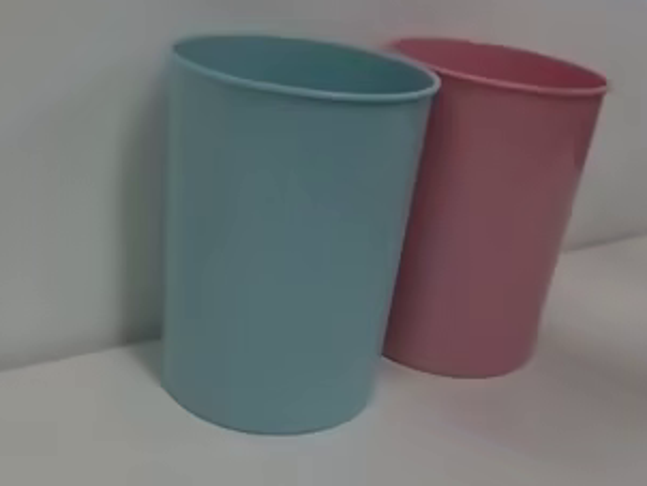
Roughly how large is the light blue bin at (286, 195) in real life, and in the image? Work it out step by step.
Physical size ≈ 26.3 cm
Edge pixels: (234, 426), (310, 42)
Size in pixels = sqrt((310 - 234)^2 + (426 - 42)^2) = 391 px
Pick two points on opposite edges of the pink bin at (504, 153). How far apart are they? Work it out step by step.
Physical size ≈ 25.3 cm
Edge pixels: (491, 374), (500, 47)
Size in pixels = sqrt((500 - 491)^2 + (374 - 47)^2) = 327 px
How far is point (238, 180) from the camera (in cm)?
45.2
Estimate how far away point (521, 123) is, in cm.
53.5
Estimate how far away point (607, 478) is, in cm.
51.8
